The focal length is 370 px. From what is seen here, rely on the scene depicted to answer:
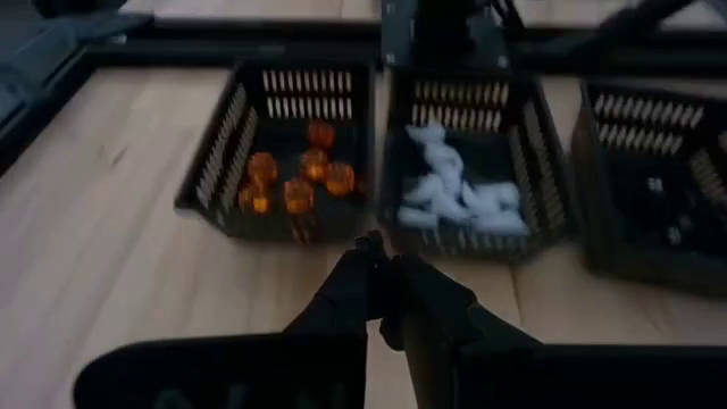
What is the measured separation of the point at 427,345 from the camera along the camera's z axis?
0.252 ft

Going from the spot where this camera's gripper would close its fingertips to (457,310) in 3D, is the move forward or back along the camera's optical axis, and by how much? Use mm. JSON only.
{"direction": "back", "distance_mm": 38}

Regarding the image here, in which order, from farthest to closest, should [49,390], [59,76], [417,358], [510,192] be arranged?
[59,76]
[510,192]
[49,390]
[417,358]

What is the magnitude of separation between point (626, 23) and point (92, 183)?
476 mm

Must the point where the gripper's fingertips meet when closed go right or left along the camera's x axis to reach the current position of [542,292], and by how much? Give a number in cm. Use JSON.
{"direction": "right", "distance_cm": 10.0}

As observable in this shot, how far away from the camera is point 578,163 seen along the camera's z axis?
0.28 metres

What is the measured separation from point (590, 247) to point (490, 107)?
0.13 metres

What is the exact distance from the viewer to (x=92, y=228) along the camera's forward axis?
0.26 metres

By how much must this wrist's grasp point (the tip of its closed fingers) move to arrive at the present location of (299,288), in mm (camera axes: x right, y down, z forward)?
(-52, 31, 123)

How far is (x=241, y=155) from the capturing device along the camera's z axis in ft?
0.92

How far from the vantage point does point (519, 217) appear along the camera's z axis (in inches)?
9.83

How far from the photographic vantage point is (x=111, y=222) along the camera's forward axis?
26.5 centimetres

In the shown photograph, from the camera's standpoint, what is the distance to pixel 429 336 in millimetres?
75

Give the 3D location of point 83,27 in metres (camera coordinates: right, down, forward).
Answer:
(-0.299, -0.191, 0.386)

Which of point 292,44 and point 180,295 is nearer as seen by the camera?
point 180,295

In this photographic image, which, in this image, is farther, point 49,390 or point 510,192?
point 510,192

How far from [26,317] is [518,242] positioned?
0.30 metres

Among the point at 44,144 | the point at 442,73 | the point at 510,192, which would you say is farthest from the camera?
the point at 44,144

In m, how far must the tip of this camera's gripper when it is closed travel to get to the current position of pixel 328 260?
0.14

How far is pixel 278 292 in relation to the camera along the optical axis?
230 mm

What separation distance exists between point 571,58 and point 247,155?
0.31 metres

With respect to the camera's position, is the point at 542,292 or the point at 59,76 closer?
the point at 542,292

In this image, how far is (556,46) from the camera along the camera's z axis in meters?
0.35

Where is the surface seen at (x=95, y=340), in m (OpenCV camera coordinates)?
(-0.158, 0.077, 0.212)

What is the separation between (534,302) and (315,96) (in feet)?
0.75

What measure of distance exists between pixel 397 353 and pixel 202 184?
0.15 metres

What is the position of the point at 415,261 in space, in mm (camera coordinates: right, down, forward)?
(13, 15, 99)
